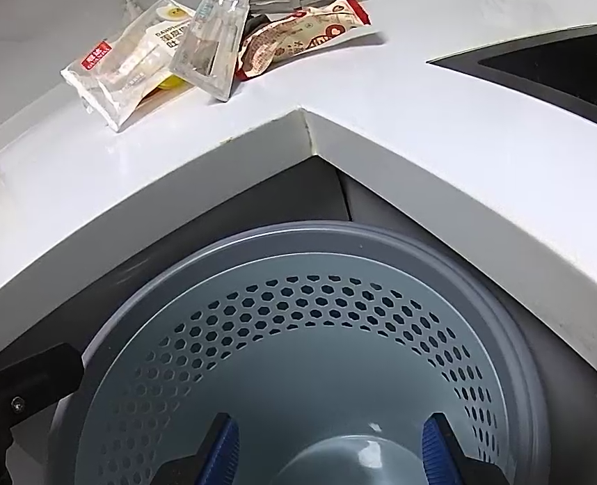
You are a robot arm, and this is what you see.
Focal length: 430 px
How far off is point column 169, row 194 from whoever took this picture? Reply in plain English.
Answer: Relative to the camera, point column 169, row 194 sits at a depth of 247 millimeters.
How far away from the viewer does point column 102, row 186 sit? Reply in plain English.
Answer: Point column 102, row 186 appears at a camera distance of 264 millimeters.
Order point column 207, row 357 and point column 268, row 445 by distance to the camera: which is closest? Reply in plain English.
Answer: Between point column 207, row 357 and point column 268, row 445, the one closer to the camera is point column 207, row 357.
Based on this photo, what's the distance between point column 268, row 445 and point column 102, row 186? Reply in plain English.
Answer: The estimated distance from point column 102, row 186 to point column 268, row 445 is 273 millimeters.
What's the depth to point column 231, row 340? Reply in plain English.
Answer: The range from the camera to point column 231, row 340 is 313 millimeters.
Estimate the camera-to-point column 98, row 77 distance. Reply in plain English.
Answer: The camera is separated from point column 98, row 77 by 354 millimeters.
